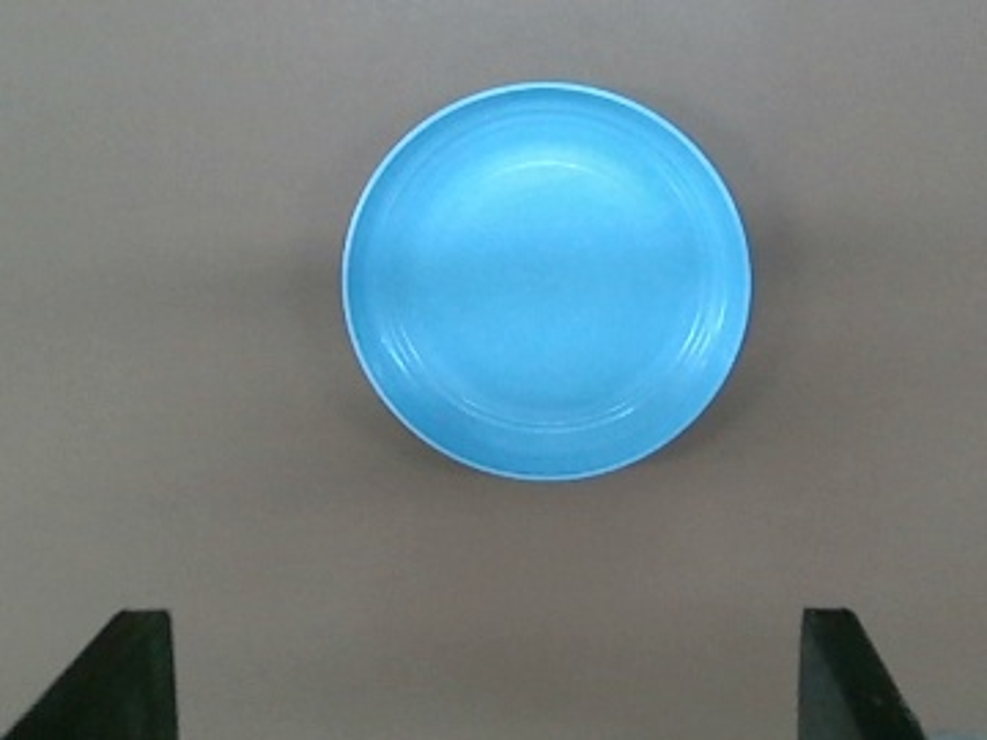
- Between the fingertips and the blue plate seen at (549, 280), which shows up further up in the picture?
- The blue plate seen at (549, 280) is further up in the picture.
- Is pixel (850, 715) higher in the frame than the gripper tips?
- No.
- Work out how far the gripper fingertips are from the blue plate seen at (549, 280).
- 37.3 cm from the fingertips.
